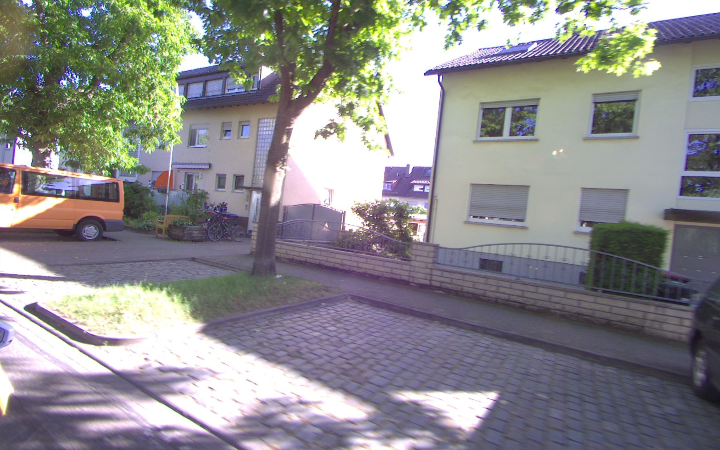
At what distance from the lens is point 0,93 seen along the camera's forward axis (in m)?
10.9

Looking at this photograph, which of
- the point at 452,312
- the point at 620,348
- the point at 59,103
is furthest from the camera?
the point at 59,103

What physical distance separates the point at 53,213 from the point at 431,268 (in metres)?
10.7

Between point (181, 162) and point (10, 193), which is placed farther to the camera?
point (181, 162)

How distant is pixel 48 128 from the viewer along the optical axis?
1150 cm

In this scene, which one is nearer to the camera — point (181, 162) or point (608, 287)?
point (608, 287)

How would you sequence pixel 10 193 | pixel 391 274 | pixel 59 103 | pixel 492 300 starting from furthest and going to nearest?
pixel 59 103
pixel 10 193
pixel 391 274
pixel 492 300

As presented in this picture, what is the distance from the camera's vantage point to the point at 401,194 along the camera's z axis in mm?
58060

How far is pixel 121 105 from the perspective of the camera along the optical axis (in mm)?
13389

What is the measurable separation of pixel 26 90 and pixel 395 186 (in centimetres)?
5111

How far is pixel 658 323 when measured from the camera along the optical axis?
650cm

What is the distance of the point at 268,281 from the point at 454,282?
416 cm

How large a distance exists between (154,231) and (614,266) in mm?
15730

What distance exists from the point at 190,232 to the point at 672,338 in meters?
14.0

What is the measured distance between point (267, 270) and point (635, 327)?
6.82 metres

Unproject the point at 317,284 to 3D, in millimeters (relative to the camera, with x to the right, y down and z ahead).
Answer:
(-892, 968, 7517)

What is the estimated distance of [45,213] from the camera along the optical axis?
10.4m

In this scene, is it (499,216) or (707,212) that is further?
(499,216)

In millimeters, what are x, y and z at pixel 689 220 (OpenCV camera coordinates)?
(8838, -378, 9969)

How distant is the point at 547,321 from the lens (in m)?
7.00

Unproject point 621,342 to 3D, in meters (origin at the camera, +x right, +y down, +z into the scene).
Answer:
(4.18, 1.67, 5.96)

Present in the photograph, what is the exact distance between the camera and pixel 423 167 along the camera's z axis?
62.1m

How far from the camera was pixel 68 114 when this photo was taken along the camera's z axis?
36.0 ft
